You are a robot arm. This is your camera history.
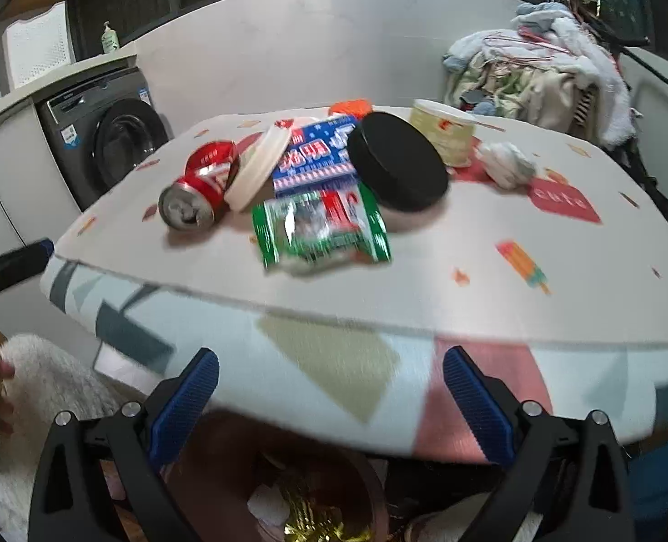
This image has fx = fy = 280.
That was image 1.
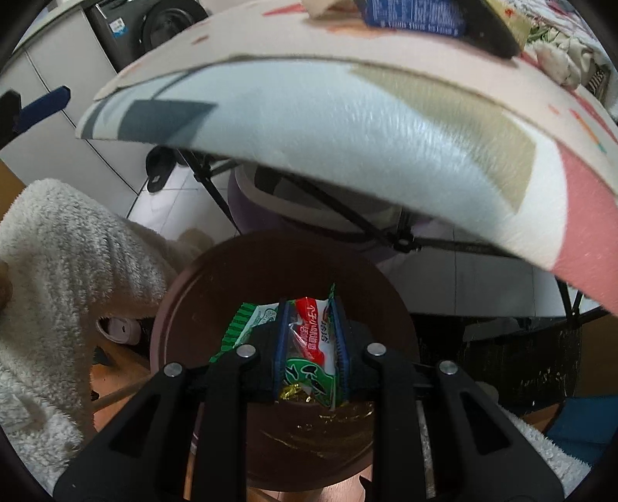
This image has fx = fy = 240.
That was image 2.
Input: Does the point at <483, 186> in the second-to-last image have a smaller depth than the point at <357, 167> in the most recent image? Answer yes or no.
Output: no
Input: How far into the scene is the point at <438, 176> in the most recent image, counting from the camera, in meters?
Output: about 0.063 m
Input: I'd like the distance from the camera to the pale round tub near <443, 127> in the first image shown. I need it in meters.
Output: about 0.237 m
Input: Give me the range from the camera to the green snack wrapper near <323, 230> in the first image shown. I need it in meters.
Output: about 0.188 m
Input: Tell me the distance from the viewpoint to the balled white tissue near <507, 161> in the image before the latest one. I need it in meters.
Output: about 0.214 m
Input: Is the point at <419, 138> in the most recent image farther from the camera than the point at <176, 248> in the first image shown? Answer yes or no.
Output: no
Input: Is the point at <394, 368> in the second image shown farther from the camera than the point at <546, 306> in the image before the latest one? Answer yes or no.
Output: no
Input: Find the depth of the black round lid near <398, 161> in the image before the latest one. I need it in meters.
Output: about 0.188 m
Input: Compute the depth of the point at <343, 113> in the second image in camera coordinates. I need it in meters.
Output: about 0.074 m
